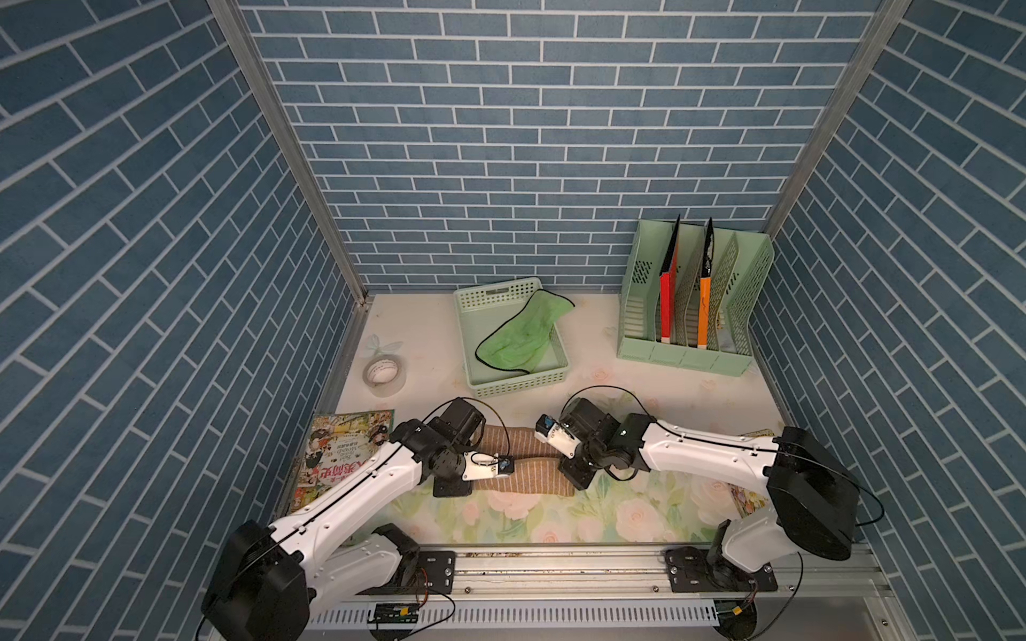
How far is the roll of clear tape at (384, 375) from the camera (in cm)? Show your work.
Edge pixels: (362, 375), (405, 375)
Actual size: about 11.6 cm
Size in the image = 405 - 362 = 43 px
Focal length: about 390 px
Depth = focal length * actual size / size in the image = 390 * 11.6 / 43 = 105.2 cm
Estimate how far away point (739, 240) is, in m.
1.01
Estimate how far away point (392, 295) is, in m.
1.26
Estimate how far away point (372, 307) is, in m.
1.21
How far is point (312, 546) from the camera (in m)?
0.42
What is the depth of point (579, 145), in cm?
89.4
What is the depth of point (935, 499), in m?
0.65
